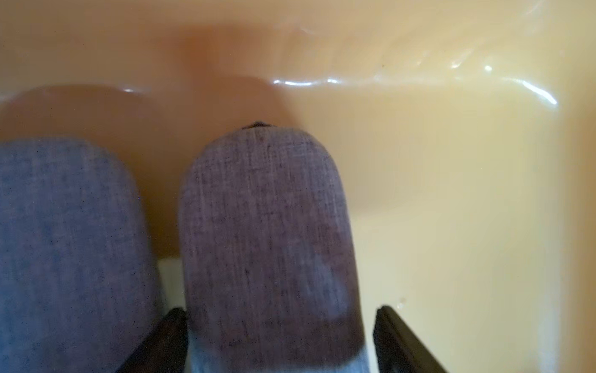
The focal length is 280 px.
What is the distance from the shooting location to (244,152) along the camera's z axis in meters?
0.09

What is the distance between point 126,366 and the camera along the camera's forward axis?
71 millimetres

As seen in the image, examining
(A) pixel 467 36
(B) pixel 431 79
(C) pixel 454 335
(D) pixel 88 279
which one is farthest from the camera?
(C) pixel 454 335

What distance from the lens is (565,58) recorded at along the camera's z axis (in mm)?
123

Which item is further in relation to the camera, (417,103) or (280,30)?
(417,103)

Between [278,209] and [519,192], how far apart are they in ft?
0.45

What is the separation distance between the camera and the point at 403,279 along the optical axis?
14.7cm

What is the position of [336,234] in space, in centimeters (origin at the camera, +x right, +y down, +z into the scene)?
(1.2, 1.4, 9.4)

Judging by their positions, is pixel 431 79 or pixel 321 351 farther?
pixel 431 79

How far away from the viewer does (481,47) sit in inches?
4.47

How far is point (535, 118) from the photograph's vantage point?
14.9 centimetres

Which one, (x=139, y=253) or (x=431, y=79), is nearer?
(x=139, y=253)

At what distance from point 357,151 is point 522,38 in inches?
2.79

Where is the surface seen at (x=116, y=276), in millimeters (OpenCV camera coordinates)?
(-52, 24, 80)

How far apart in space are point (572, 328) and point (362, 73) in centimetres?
18.9

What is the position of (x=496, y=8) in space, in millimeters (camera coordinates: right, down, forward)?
(60, -51, 87)

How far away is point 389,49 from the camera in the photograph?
0.345 feet

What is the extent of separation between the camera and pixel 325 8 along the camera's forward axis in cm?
7.9

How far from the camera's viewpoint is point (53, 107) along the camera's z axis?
9.4 cm

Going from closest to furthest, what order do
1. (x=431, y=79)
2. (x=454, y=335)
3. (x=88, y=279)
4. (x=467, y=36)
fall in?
(x=88, y=279), (x=467, y=36), (x=431, y=79), (x=454, y=335)

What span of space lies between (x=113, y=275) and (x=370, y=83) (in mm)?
115

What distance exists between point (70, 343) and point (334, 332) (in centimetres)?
7.6

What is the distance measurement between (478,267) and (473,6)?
0.12 metres
